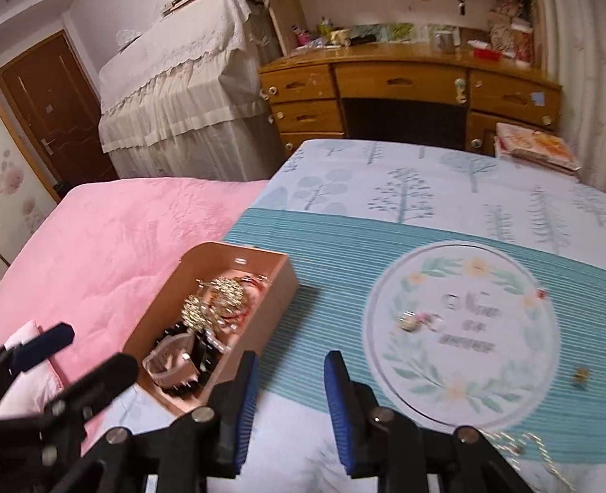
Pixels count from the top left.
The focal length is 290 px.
the small brooch at (413, 319) distance from the peach jewelry tray at (280, 289) ... 13 cm.
viewer distance to the peach jewelry tray at (280, 289) ... 28 cm.
Euclidean the spot at pixel (361, 336)–the spot at pixel (450, 380) ... 9 cm.
the small brooch at (413, 319) vs the spot at pixel (54, 368) closest ... The small brooch at (413, 319).
